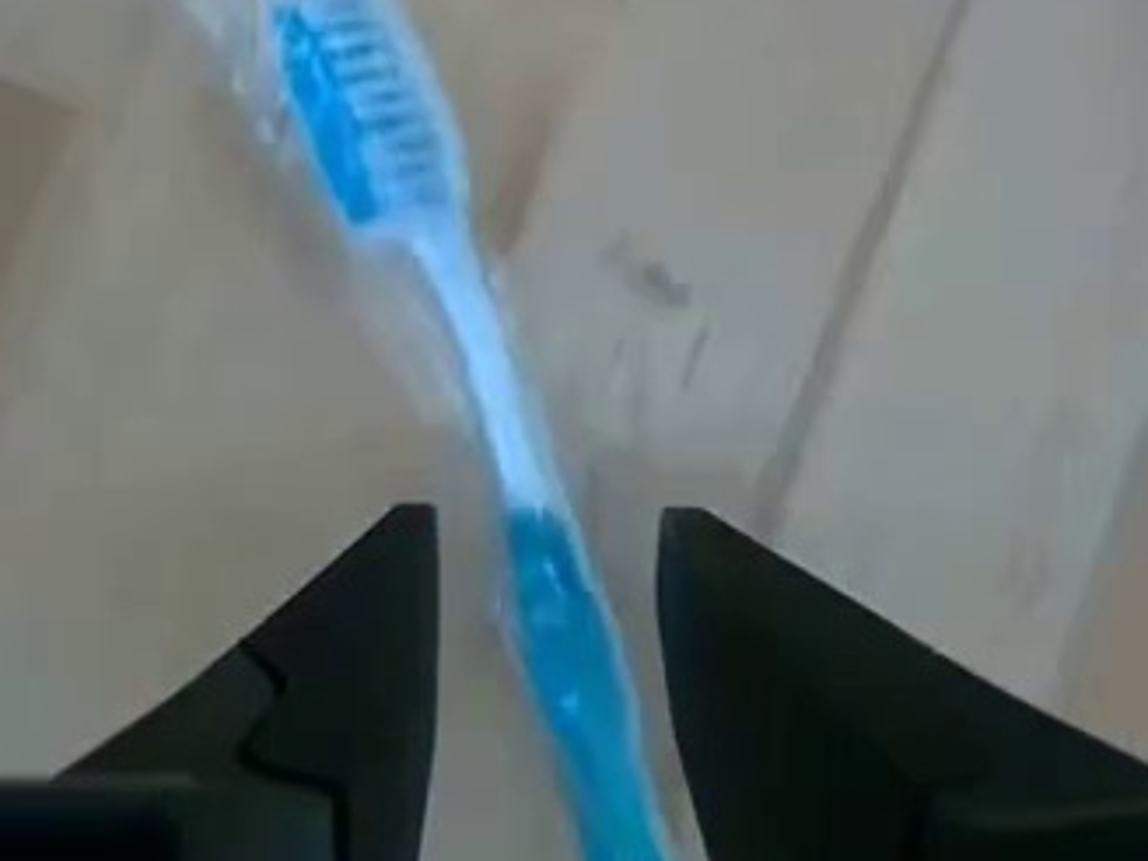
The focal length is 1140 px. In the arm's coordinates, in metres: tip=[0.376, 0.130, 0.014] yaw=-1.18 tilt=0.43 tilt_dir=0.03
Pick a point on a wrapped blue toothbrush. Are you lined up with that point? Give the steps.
Wrapped blue toothbrush: at (439, 323)
Going straight down, the gripper lands at: (500, 524)
Gap right in the image ~ -0.008 m
Gap up in the image ~ 0.023 m
Image right, in the arm's axes = (cos(yaw), sin(yaw)) = (cos(-1.18), sin(-1.18)) = (0.381, -0.925)
Image up, in the arm's axes = (-sin(yaw), cos(yaw)) = (0.925, 0.381)
Move = gap right * image right + gap up * image up = -0.008 * (0.381, -0.925) + 0.023 * (0.925, 0.381) = (0.018, 0.016) m
New position = tip + move = (0.376, 0.130) + (0.018, 0.016) = (0.394, 0.146) m
Length of the move = sqrt(0.018**2 + 0.016**2) = 0.024 m
Lined up (within 0.02 m)? 0.024 >= 0.02, so no
